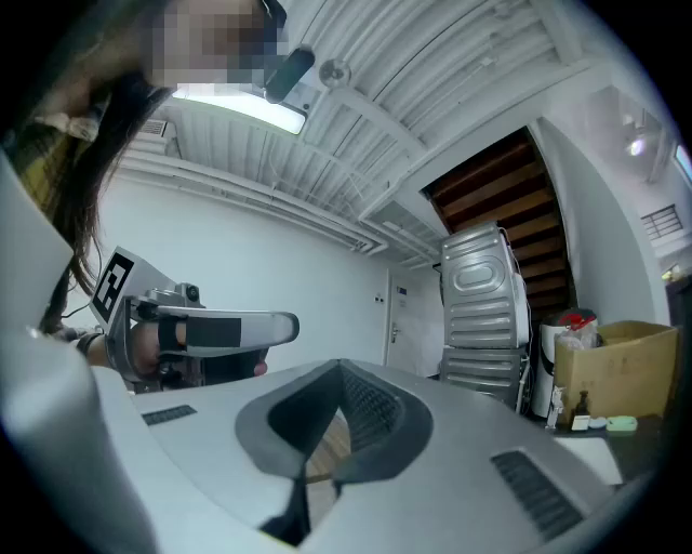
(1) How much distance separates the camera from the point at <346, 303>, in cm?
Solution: 229.1 cm.
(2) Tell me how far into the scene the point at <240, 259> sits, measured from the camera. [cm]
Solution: 172.4 cm.
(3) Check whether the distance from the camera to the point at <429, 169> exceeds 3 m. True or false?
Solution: False.
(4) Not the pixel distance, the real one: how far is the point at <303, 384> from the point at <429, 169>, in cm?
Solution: 175.1 cm.
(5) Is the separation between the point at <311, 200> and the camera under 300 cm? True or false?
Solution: True.
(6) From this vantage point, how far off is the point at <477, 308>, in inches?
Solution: 33.2 in.
